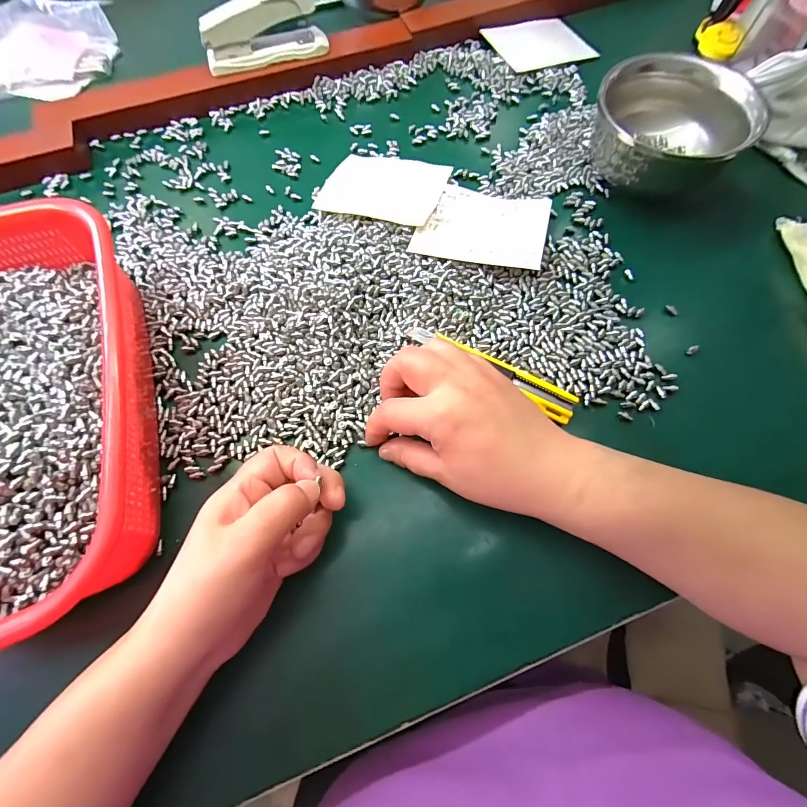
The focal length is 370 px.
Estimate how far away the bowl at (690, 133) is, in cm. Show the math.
Endpoints: (594, 123), (768, 123)
Physical size ~ 15.4 cm
Apparent size = 768 - 594 = 174 px
Distance = focal length * physical size / apparent size = 370 * 15.4 / 174 = 32.7 cm
